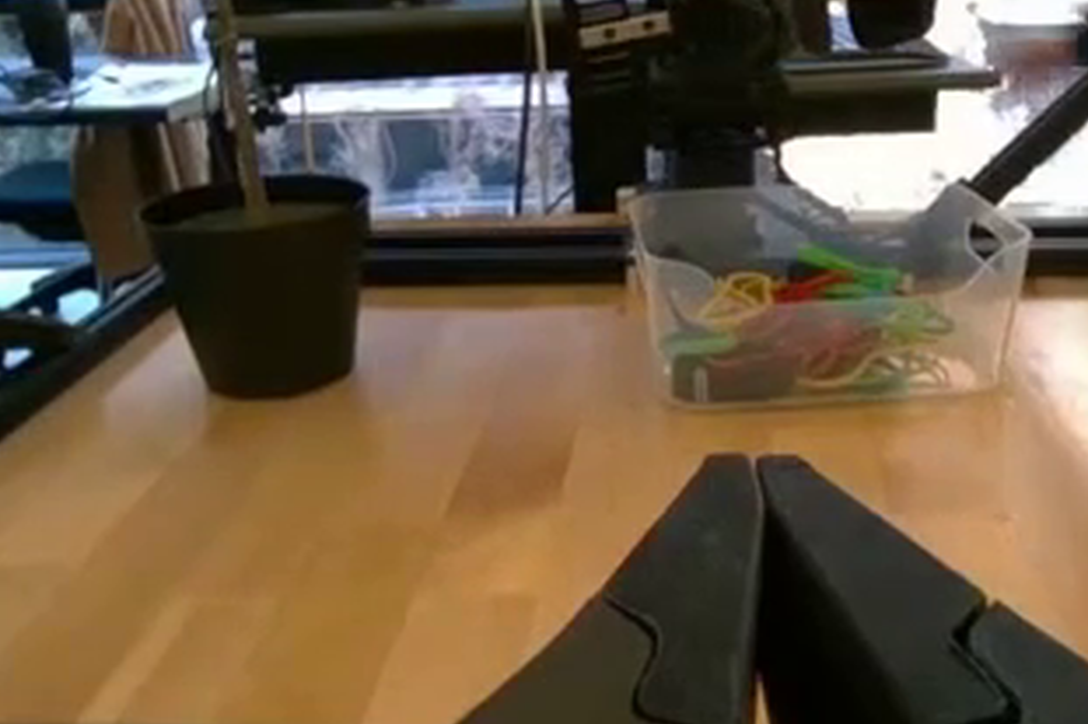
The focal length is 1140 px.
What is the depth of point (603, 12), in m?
0.572
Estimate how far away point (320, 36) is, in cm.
118.2
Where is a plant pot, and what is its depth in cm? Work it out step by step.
Location: (260, 274)
Edge pixels: (172, 301), (360, 277)
Apparent size = √((360 - 172)² + (301 - 277)²) = 190 px
Real size ≈ 9.6 cm
Depth = focal length × real size / apparent size = 1140 × 9.6 / 190 = 57.6 cm
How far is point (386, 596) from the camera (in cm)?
43.3
